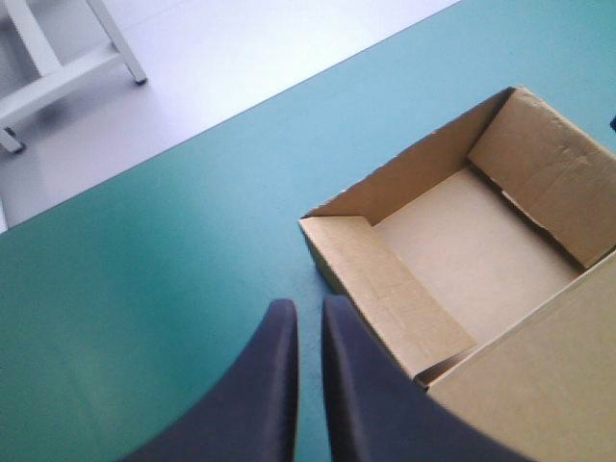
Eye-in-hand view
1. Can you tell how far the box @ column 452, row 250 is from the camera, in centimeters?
49.1
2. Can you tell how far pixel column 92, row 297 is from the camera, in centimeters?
54.2
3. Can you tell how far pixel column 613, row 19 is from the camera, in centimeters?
62.4
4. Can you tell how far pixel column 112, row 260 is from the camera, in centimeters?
56.3
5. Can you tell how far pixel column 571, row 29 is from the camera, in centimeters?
62.8
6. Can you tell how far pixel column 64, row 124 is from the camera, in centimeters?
159.1
